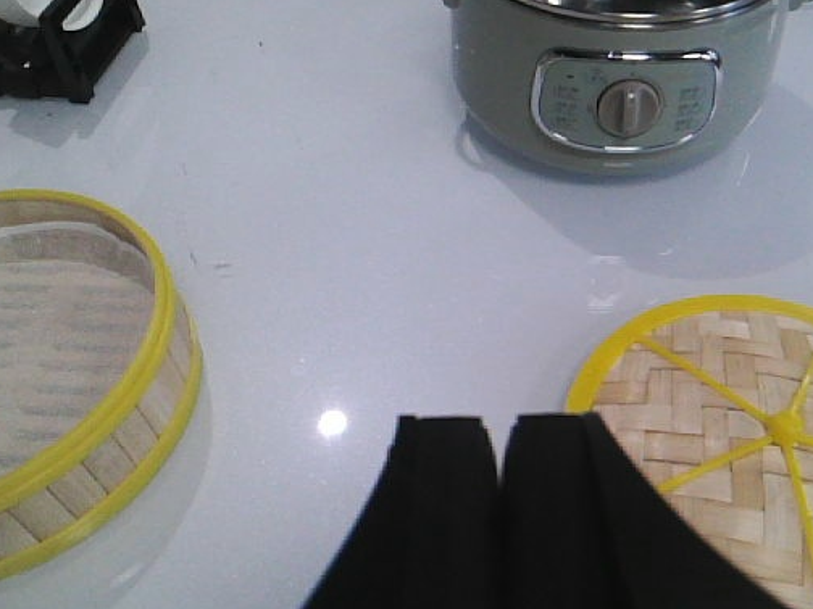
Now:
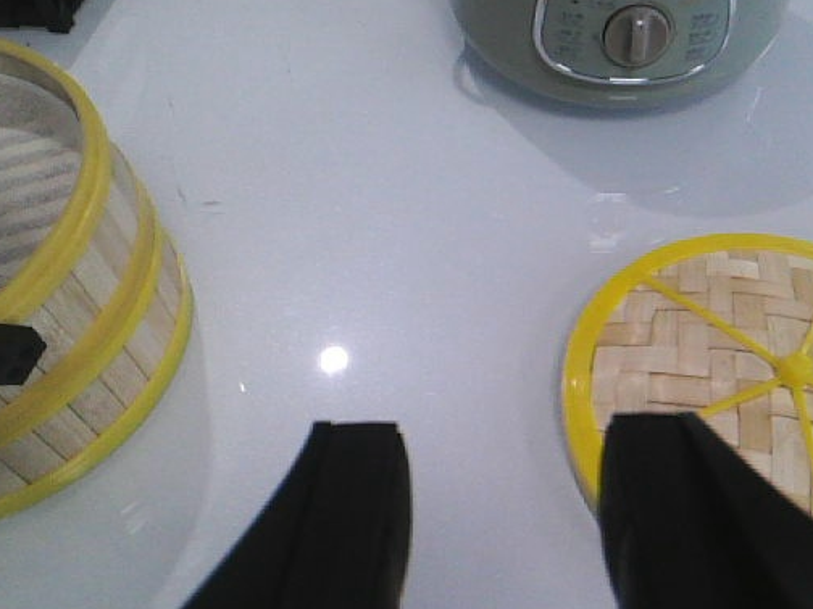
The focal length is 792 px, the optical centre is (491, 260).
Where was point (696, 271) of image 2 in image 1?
[688, 331]
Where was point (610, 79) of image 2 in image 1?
[605, 148]
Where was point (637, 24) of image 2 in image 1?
[629, 97]
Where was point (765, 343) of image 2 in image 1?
[756, 402]
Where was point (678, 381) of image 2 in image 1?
[672, 438]
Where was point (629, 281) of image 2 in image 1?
[625, 341]
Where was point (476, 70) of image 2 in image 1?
[477, 138]
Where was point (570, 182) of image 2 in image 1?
[567, 245]
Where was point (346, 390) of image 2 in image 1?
[349, 448]
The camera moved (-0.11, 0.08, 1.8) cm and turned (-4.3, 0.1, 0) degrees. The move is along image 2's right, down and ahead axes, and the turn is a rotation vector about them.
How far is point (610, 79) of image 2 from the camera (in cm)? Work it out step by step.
Match in image 1: (605, 148)
Lens distortion: small
Without the rotation = (605, 148) rotated by (4.3, -0.1, 0) degrees = (605, 87)
Disparity in y = 87 - 79 = 8 px, too small to triangulate
Depth ≈ 50.7 cm
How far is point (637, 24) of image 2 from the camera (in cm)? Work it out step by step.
Match in image 1: (629, 97)
Lens distortion: small
Without the rotation = (629, 97) rotated by (4.3, -0.1, 0) degrees = (630, 34)
Disparity in y = 34 - 24 = 10 px
Pixels from centre = 34 - 260 = -226 px
Depth = (focal length * move down - pixels from centre * move ahead) / disparity = (792 * 0.08 - (-226) * 1.8) / 10 = (63.36 - (-406.8)) / 10 = 470.16 / 10 = 47.0 cm
